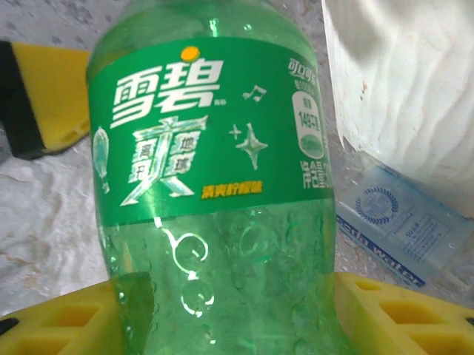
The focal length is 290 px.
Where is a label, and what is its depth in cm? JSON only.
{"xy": [208, 125], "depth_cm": 5.8}
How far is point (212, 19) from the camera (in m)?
0.06
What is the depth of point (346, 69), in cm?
18.9
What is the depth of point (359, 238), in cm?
22.5
